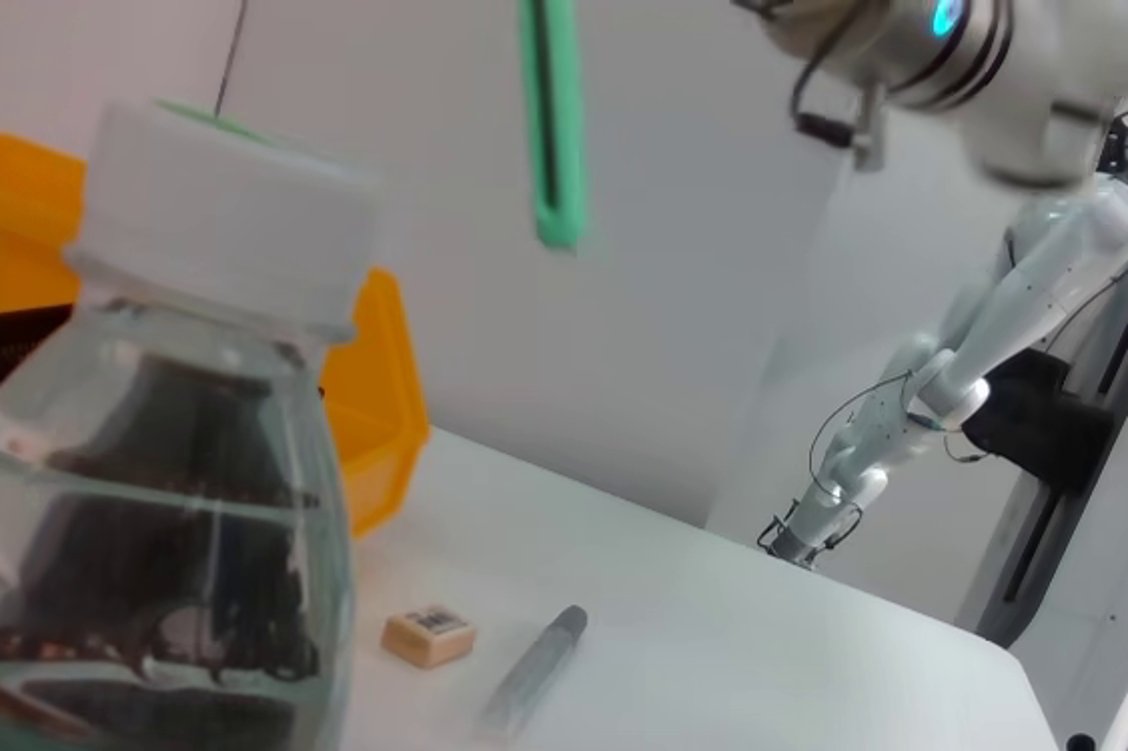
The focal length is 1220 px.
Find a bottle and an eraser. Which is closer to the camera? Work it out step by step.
Bottle: pixel (157, 569), depth: about 13.2 cm
Eraser: pixel (429, 635), depth: about 44.9 cm
Compare the depths: 13.2 < 44.9
Closer: bottle
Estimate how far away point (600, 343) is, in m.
0.813
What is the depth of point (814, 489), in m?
1.979
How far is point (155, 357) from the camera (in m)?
0.132
